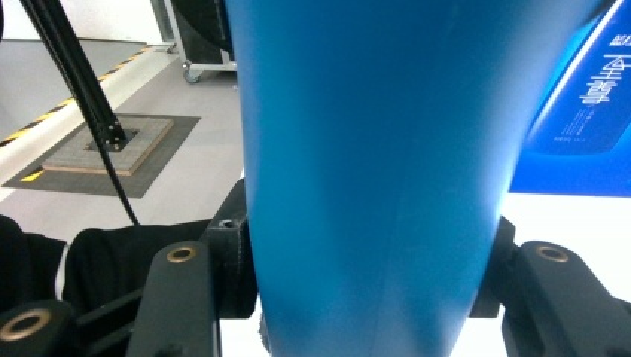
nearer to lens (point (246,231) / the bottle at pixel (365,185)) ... bottle at pixel (365,185)
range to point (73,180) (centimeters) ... 134.7
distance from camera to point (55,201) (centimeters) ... 125.9
